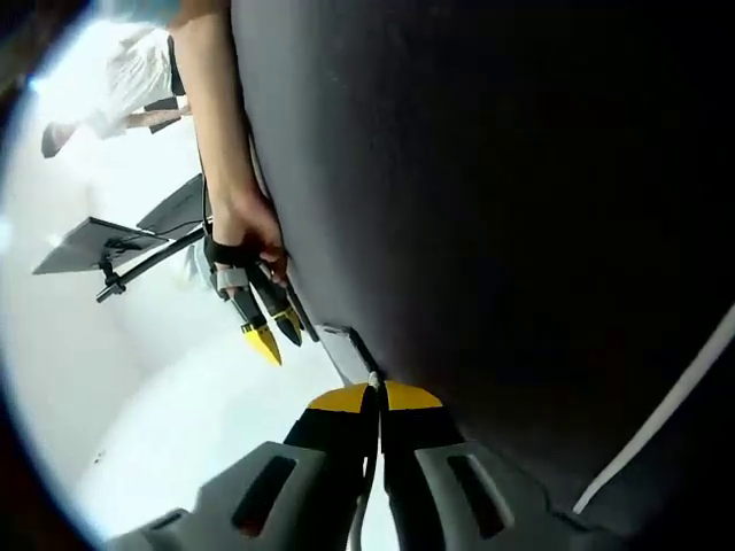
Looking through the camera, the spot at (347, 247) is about 0.122 m away.
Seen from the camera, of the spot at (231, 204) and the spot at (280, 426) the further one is the spot at (280, 426).
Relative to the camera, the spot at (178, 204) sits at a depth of 0.488 m.
